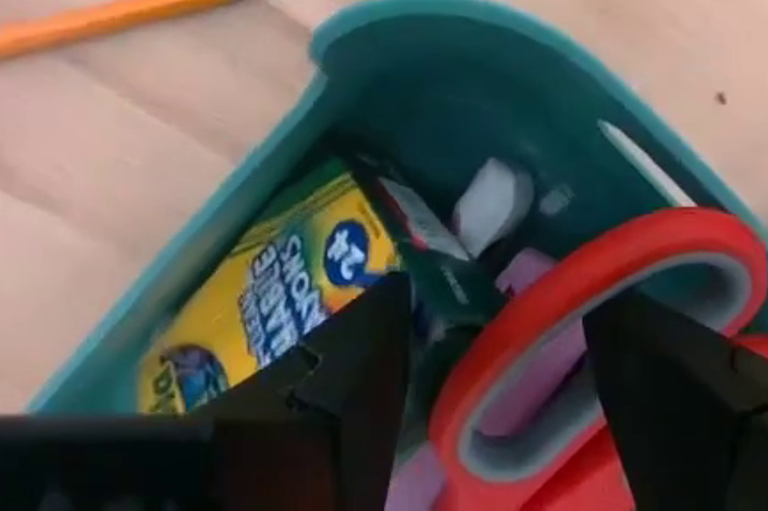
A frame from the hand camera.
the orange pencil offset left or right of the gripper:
Left by 13.5 centimeters.
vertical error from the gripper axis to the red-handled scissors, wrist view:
Down by 3.1 centimeters.
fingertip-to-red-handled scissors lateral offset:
Right by 0.8 centimeters.
